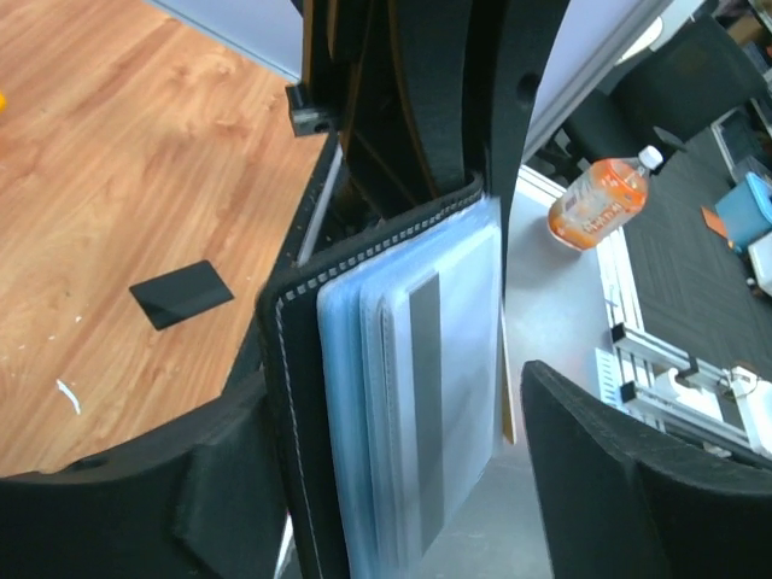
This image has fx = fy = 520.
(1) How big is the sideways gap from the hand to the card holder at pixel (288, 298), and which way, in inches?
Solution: Close to 0.8 inches left.
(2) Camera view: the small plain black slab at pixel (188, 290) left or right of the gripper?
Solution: Left, I think.
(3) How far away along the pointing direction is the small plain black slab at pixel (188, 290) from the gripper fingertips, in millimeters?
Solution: 250 millimeters in the pointing direction.
